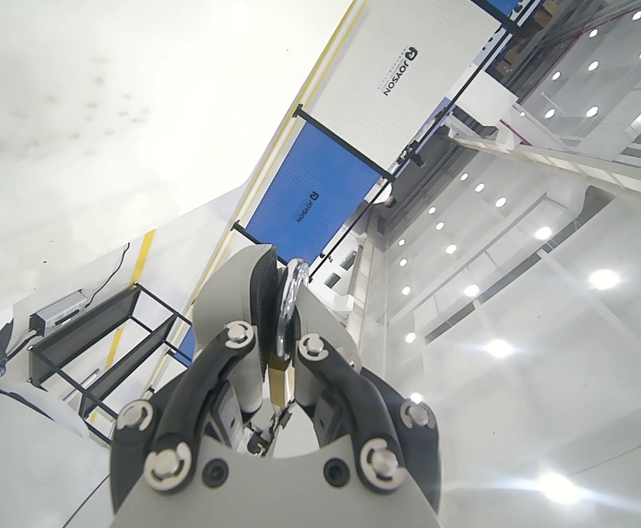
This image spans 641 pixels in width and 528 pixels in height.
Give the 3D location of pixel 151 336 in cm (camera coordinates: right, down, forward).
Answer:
(-117.6, 50.9, 186.5)

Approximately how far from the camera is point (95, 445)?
0.36 meters

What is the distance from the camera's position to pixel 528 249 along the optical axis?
5554 millimetres

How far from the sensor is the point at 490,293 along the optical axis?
18.754 feet

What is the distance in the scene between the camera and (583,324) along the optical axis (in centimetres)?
440.7

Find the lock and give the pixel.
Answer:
[279,374]

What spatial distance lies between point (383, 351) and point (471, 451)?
7.937 ft

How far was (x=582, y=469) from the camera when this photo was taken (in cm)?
364.7

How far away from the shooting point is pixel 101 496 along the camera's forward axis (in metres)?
0.31

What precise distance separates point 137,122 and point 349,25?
335.8 centimetres

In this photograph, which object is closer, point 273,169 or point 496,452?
point 273,169

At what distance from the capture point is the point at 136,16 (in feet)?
0.55

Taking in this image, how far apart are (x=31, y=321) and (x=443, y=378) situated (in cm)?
584.7

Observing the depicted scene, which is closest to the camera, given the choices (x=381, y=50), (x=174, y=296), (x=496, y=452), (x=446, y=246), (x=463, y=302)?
(x=381, y=50)

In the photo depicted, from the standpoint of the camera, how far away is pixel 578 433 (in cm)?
383.6

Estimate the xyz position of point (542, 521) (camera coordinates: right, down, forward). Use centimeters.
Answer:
(304.1, 346.9, 376.6)

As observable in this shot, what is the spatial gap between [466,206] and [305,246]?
518.2 centimetres

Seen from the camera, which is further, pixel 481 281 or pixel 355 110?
pixel 481 281
